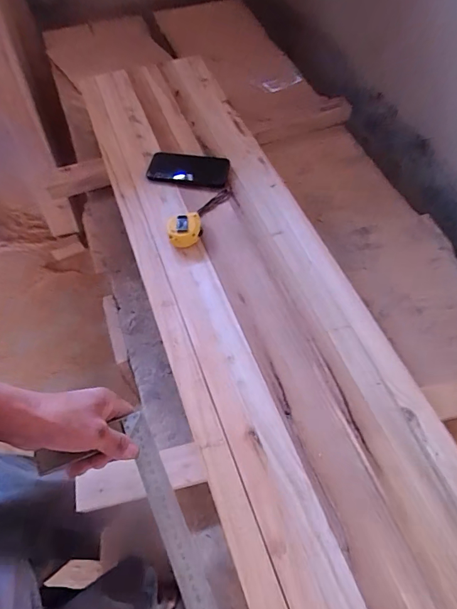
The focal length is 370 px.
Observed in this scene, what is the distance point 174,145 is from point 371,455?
0.743 meters

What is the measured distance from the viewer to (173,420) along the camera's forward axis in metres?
0.596

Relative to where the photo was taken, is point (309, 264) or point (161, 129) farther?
point (161, 129)

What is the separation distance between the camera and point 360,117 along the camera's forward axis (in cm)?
107.9

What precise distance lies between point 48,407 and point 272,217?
18.94 inches

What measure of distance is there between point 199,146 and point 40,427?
65.1cm

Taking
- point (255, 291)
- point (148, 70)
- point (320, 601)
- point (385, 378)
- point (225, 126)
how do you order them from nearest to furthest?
point (320, 601)
point (385, 378)
point (255, 291)
point (225, 126)
point (148, 70)

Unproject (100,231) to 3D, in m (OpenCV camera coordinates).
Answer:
(-0.288, -0.165, 0.842)

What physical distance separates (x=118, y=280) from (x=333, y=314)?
0.428m

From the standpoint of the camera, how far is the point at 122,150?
2.797 ft

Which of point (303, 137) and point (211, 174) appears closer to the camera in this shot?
point (211, 174)

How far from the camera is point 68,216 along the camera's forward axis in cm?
166.9

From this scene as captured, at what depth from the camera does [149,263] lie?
2.125 feet

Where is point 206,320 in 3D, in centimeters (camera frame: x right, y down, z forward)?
(-3.4, 2.5, 57.3)

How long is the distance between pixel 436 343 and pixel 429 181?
43.6 cm

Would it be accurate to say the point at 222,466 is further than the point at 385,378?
No

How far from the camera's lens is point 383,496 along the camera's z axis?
1.463ft

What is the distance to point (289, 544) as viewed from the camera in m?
0.422

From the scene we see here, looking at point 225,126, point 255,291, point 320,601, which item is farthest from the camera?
point 225,126

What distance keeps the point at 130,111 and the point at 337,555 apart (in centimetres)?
94.7

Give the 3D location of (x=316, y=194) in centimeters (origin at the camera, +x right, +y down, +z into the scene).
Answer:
(19.8, -25.0, 84.5)

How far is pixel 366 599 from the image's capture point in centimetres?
40.2

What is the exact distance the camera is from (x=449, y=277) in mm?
724
